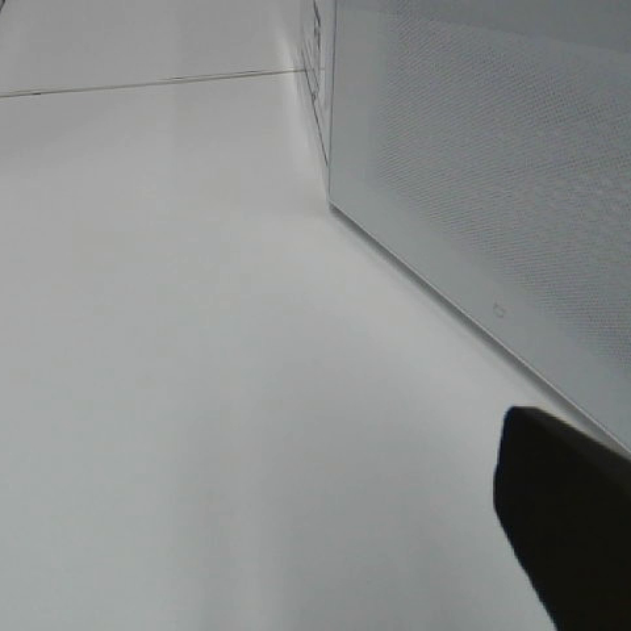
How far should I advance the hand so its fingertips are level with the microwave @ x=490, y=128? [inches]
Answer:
roughly 10.1 in
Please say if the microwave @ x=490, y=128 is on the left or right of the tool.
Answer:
right
